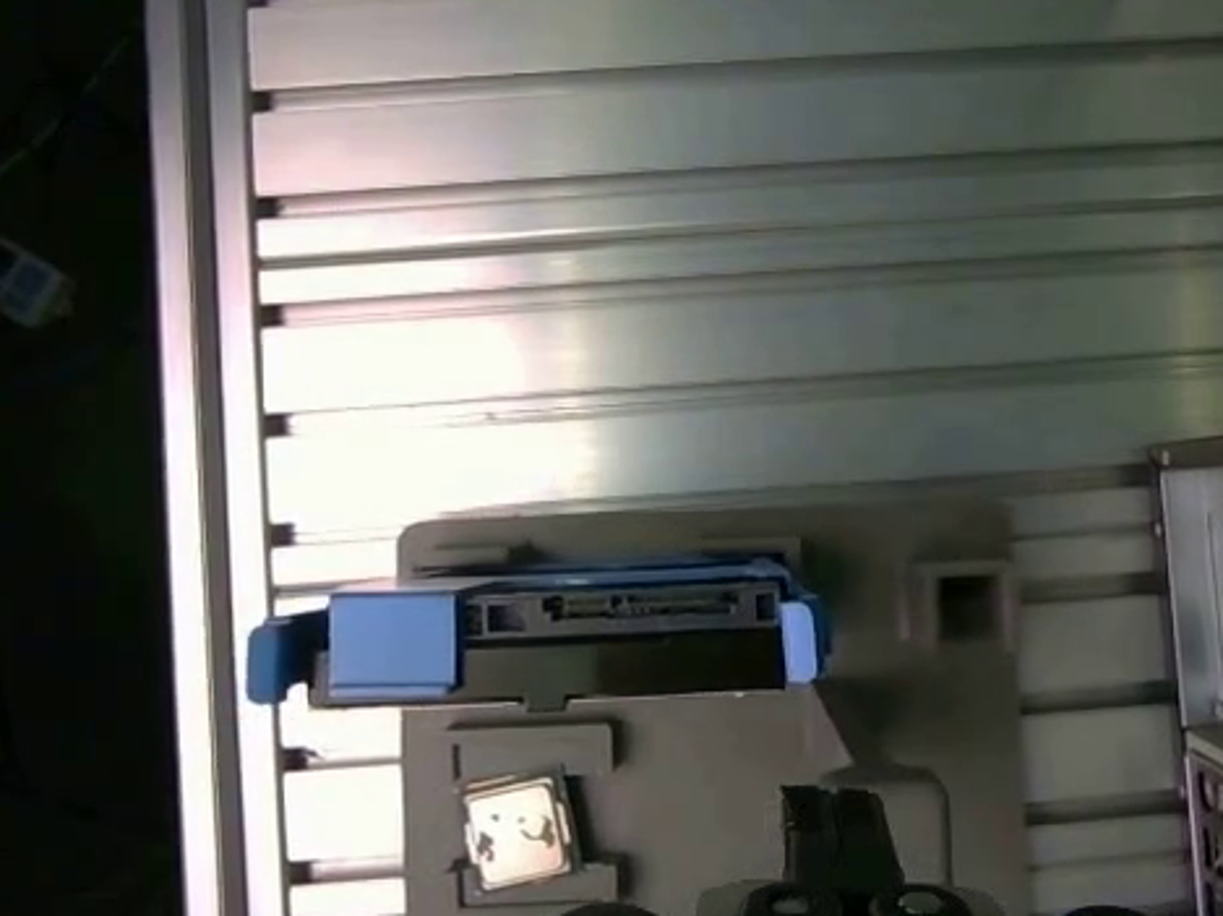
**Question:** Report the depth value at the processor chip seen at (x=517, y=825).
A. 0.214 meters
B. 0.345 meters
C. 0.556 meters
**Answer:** B.

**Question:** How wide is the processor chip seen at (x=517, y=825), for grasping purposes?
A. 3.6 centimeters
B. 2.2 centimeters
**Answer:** A.

